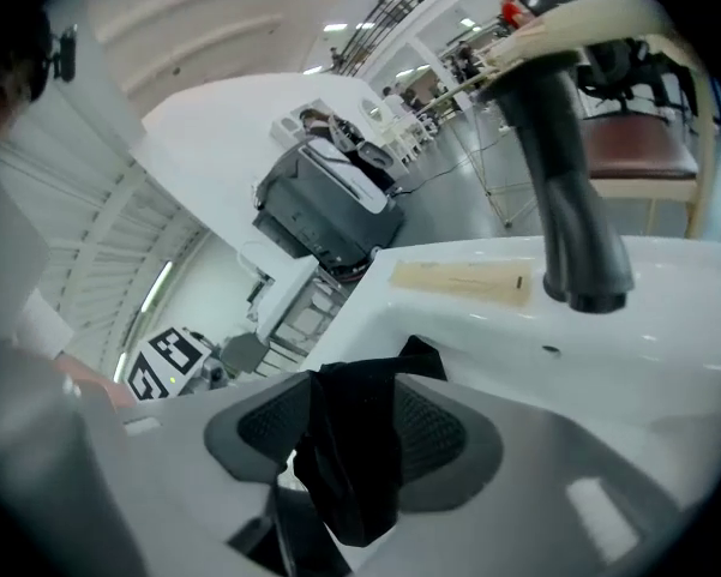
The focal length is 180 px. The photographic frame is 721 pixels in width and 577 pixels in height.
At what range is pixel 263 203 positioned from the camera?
1.326 m

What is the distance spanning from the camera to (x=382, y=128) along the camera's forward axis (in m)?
2.801

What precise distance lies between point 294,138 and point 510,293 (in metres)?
3.002

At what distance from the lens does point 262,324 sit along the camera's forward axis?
0.863 metres

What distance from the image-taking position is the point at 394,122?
9.050 ft

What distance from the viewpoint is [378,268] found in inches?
15.52

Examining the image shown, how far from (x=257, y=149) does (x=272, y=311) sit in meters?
2.506

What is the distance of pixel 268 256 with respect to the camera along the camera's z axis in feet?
5.072

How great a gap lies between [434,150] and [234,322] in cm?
583.1

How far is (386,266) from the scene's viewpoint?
0.369 meters

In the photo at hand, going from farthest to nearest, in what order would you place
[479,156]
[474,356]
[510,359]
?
[479,156] → [474,356] → [510,359]

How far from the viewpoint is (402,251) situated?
0.354 metres

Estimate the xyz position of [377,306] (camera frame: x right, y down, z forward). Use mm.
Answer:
(30, 33, 327)

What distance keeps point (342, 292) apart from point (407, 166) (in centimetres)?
301.7

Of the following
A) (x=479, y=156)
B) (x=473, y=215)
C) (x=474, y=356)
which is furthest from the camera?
(x=479, y=156)

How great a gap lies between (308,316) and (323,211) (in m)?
1.097

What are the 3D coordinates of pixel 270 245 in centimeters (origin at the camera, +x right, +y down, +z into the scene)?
(-81.5, -39.4, 152.1)

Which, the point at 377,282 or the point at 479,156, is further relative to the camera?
the point at 479,156

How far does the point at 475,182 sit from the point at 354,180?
981mm

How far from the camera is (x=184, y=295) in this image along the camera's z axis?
3476 millimetres

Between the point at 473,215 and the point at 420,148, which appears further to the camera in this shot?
the point at 420,148

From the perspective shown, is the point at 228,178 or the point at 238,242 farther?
the point at 228,178

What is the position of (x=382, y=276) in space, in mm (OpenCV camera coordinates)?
(44, -24, 366)
